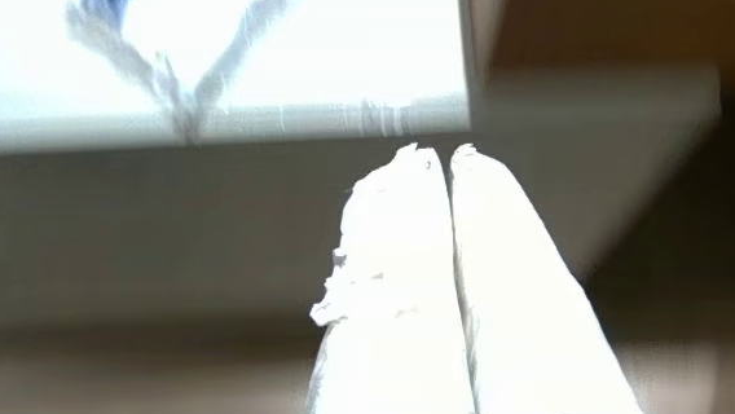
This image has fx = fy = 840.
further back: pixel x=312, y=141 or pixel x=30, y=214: pixel x=30, y=214
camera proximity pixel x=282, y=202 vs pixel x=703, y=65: pixel x=703, y=65
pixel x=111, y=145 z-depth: 20.6 in
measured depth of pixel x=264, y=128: 20.3 in
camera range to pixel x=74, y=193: 23.4 in
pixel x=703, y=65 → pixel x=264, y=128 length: 10.6 in
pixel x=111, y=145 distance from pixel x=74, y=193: 3.7 in
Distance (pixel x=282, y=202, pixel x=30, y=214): 7.5 in
